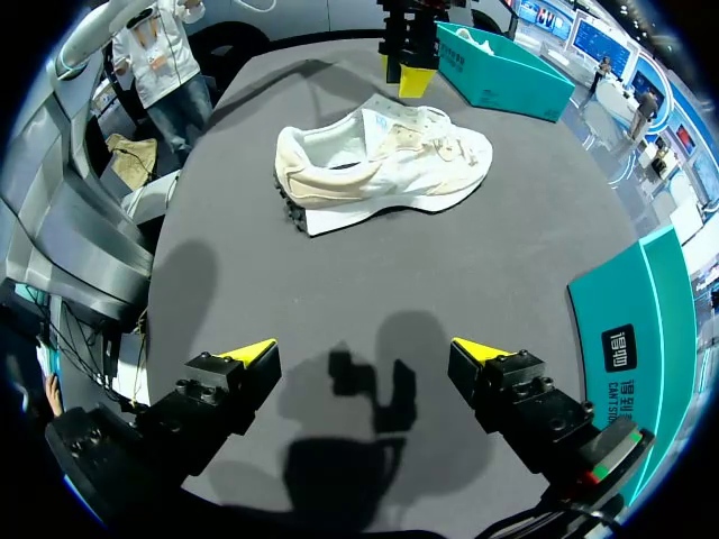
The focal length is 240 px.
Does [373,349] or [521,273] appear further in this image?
[521,273]

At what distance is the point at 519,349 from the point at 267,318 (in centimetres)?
29.0

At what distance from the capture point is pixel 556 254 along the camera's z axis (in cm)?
26.4

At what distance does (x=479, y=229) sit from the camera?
0.28 metres

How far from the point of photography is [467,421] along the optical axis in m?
0.19

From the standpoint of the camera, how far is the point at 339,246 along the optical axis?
27.6cm

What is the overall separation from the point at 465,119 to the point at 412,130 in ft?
0.90

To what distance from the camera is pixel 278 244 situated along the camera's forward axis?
279mm

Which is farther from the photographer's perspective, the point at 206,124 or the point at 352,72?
the point at 352,72

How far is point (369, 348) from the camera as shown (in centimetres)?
23.0

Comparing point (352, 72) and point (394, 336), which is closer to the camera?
point (394, 336)

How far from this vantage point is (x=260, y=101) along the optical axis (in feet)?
1.41

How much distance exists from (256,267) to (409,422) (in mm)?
244

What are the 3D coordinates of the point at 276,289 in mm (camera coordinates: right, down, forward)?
(-99, 34, 256)

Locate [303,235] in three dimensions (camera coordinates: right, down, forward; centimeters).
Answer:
(-7.4, -2.9, 28.3)

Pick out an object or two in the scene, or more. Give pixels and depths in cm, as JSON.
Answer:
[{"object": "sneaker", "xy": [382, 170], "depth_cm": 22.5}]

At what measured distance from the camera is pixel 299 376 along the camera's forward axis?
218 mm

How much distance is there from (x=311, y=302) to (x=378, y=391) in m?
0.12
